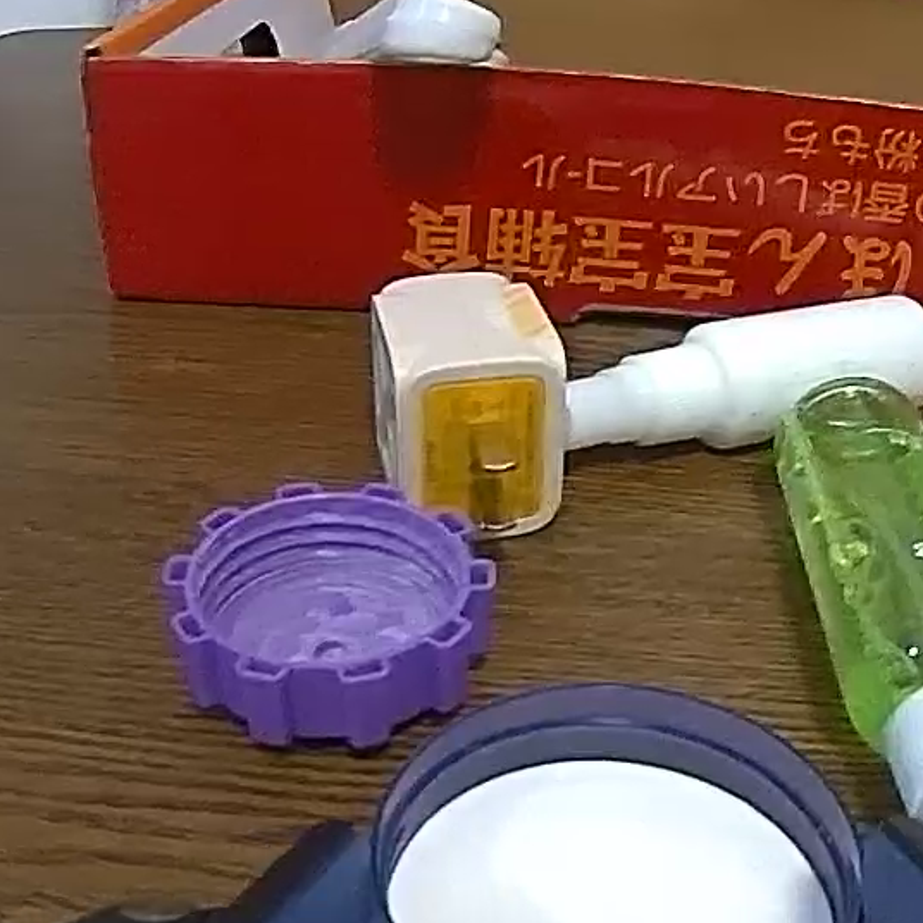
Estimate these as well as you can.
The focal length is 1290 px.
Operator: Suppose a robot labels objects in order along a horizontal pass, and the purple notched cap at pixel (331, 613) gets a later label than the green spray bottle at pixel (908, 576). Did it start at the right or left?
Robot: Right
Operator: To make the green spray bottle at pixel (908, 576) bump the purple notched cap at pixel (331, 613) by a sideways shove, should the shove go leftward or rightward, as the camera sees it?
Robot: Leftward
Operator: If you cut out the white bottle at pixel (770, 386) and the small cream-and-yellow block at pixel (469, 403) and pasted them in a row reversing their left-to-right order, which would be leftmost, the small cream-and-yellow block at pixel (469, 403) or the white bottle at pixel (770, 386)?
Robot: The white bottle
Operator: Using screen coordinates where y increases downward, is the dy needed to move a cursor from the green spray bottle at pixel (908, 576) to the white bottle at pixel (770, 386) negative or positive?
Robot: Negative
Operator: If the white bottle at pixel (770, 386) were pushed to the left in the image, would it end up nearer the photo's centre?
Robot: Yes
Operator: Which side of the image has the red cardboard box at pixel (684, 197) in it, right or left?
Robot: Right
